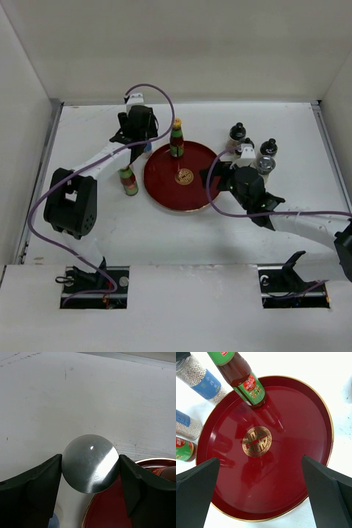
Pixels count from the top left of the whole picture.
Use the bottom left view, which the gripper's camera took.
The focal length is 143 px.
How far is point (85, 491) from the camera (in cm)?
13.0
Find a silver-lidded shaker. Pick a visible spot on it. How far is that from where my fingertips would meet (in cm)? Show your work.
Where the fingertips would meet: pixel (90, 457), depth ≈ 14.9 cm
Silver-lidded shaker: pixel (89, 468), depth ≈ 13.1 cm
Ahead = object depth - fingertip depth = 13.1 - 14.9 = -1.8 cm
Right of the fingertips ≈ 0.0 cm
Down from the fingertips ≈ 0.8 cm
Distance = sqrt(ahead^2 + right^2 + down^2) = sqrt((-1.8)^2 + 0.0^2 + 0.8^2) = 2.0 cm
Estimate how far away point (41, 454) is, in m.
0.283
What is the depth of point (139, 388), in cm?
32.3
